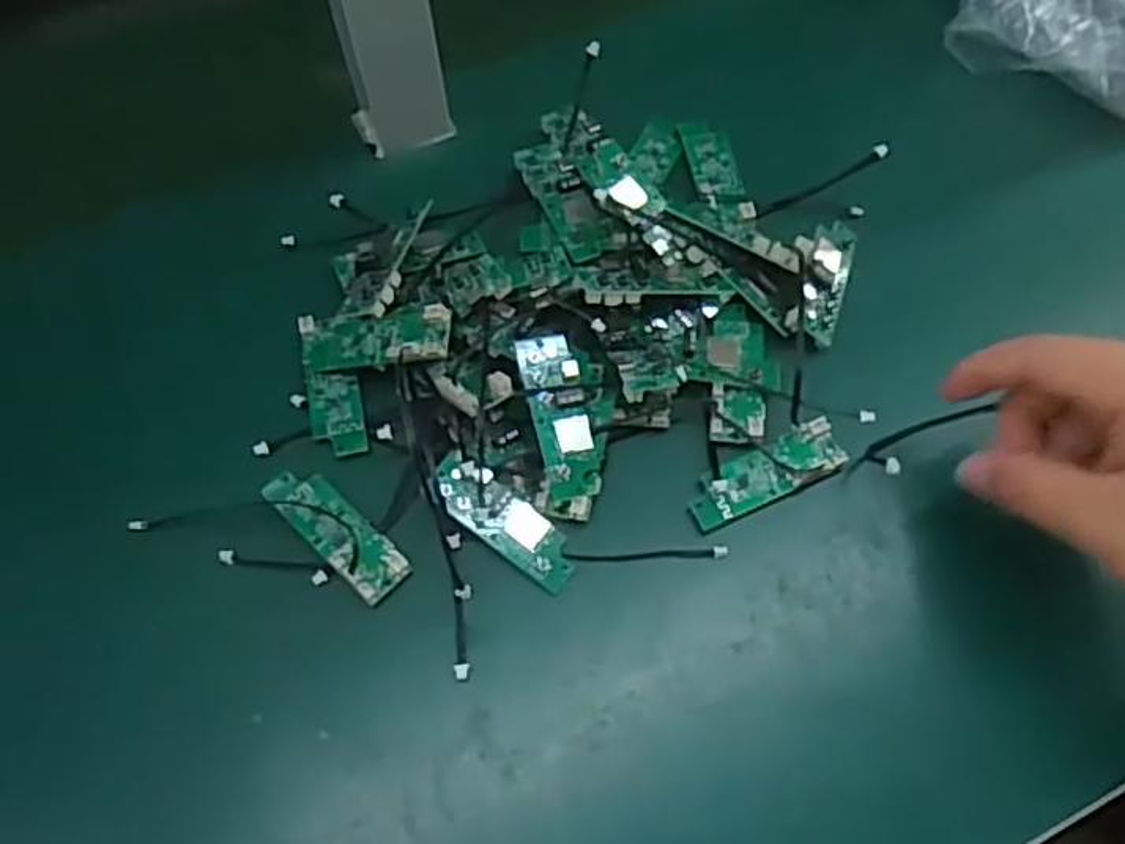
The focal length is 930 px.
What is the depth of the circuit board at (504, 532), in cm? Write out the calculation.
Edges: (438, 467), (568, 576)
Real size ≈ 7.0 cm
Size in the image = √((568 - 438)² + (576 - 467)²) = 170 px
Distance = focal length × real size / size in the image = 930 × 7.0 / 170 = 38.3 cm
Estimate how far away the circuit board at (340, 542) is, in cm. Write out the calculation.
Edges: (279, 474), (396, 587)
Real size ≈ 6.8 cm
Size in the image = √((396 - 279)² + (587 - 474)²) = 163 px
Distance = focal length × real size / size in the image = 930 × 6.8 / 163 = 38.8 cm
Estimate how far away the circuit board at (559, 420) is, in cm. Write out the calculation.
Edges: (550, 335), (590, 497)
Real size ≈ 7.0 cm
Size in the image = √((590 - 550)² + (497 - 335)²) = 167 px
Distance = focal length × real size / size in the image = 930 × 7.0 / 167 = 39.0 cm
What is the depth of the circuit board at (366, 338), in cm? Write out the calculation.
Edges: (301, 347), (450, 331)
Real size ≈ 6.6 cm
Size in the image = √((450 - 301)² + (347 - 331)²) = 150 px
Distance = focal length × real size / size in the image = 930 × 6.6 / 150 = 40.9 cm
